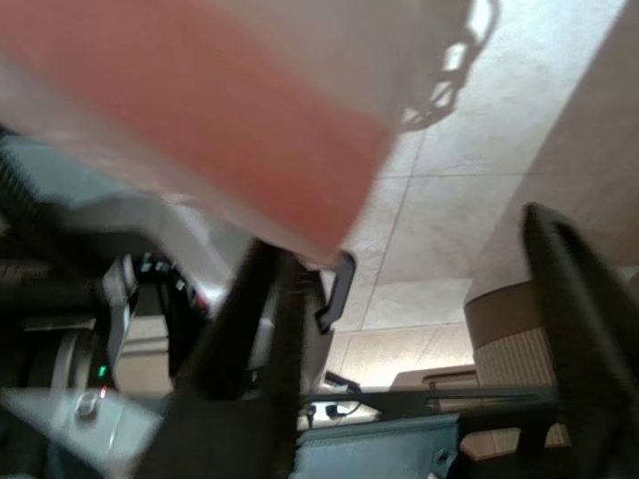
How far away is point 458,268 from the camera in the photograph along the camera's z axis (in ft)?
3.544

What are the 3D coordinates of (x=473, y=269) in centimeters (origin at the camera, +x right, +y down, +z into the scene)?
(29.5, 5.8, 109.4)

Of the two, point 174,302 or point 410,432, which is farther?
point 174,302

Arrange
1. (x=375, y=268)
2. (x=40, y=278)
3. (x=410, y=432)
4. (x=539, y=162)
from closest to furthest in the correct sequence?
1. (x=410, y=432)
2. (x=40, y=278)
3. (x=539, y=162)
4. (x=375, y=268)

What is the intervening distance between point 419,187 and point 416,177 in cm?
2.7

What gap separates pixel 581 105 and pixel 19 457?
70.3 centimetres

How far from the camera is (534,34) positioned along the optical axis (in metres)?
0.616

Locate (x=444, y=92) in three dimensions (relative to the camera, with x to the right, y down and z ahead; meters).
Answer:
(0.149, -0.175, 0.681)

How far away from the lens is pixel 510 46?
629mm

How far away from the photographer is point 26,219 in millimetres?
368

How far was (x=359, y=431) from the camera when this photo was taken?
29.0cm

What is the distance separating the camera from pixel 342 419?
292 millimetres

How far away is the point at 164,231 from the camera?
0.427 metres

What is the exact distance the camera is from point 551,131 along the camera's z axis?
2.500ft

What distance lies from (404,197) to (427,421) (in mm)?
595

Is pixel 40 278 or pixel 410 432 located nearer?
pixel 410 432

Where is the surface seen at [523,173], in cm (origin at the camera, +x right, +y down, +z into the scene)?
(30.2, -9.8, 83.9)

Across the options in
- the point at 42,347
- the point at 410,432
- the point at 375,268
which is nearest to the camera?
the point at 410,432

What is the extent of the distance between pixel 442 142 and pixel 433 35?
6.97 inches

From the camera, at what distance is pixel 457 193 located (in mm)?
864

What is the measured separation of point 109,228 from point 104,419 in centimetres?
15.4

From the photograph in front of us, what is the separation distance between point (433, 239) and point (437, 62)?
393 millimetres
